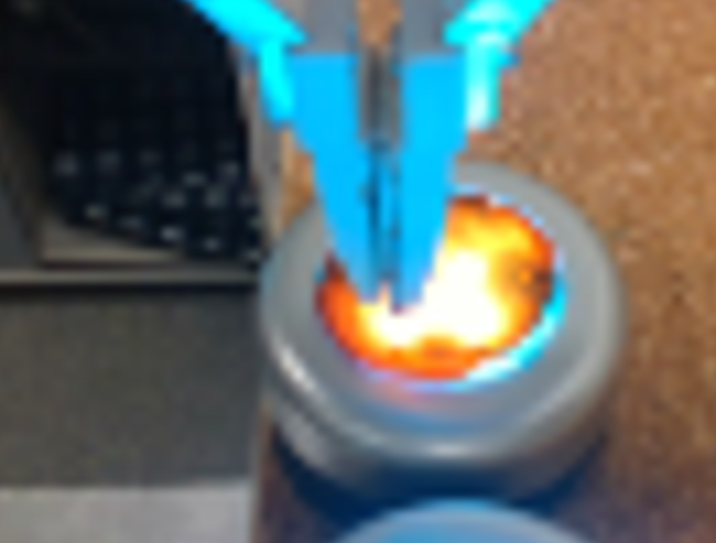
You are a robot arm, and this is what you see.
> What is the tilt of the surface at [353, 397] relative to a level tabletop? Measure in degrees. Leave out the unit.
21
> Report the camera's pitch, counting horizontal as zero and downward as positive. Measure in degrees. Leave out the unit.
53
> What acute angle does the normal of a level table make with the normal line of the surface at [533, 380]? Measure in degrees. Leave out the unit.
19
